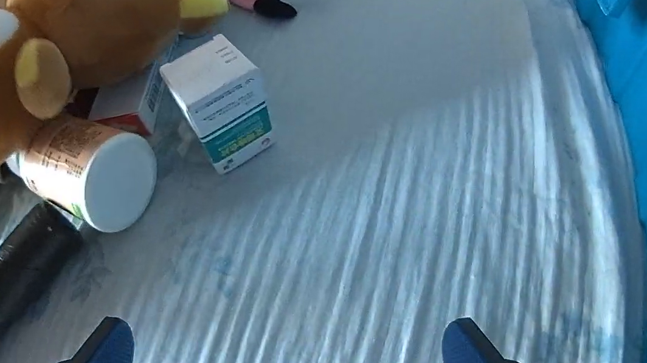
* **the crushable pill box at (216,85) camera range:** 15.1 centimetres
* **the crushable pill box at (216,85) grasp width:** 3.8 centimetres
